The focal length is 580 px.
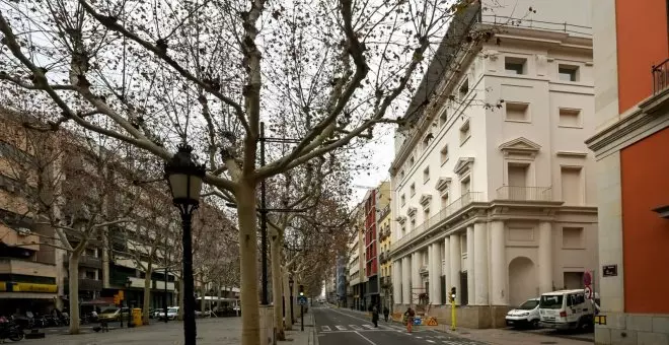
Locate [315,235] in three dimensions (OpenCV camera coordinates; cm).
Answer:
(-122, 413, 3806)

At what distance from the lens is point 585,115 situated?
116 ft

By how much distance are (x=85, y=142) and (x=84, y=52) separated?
18.1 m

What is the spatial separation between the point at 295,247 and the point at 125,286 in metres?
44.1

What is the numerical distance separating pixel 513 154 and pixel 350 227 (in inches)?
415

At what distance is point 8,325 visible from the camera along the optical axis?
25.4 metres

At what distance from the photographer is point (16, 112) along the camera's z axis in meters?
24.0

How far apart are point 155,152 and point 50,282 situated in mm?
49197

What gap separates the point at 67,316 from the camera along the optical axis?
47719 millimetres

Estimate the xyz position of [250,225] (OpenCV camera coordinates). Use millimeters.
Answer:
(-1725, 1098, 12039)

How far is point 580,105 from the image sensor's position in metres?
35.3

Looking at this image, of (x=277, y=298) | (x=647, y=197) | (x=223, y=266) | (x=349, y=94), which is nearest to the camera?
(x=349, y=94)

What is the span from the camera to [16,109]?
2303 centimetres

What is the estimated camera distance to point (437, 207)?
1805 inches

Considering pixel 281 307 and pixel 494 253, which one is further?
pixel 494 253

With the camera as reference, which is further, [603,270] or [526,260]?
[526,260]

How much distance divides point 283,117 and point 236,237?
22.8 metres

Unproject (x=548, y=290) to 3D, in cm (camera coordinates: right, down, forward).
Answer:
(1213, 668, 3303)

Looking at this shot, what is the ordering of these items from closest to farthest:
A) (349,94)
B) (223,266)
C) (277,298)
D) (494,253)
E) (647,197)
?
(349,94) → (647,197) → (277,298) → (494,253) → (223,266)

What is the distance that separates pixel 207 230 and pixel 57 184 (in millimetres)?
17463

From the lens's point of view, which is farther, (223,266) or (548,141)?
(223,266)

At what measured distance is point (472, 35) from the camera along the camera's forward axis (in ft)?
39.6

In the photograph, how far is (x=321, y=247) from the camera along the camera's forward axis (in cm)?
3850
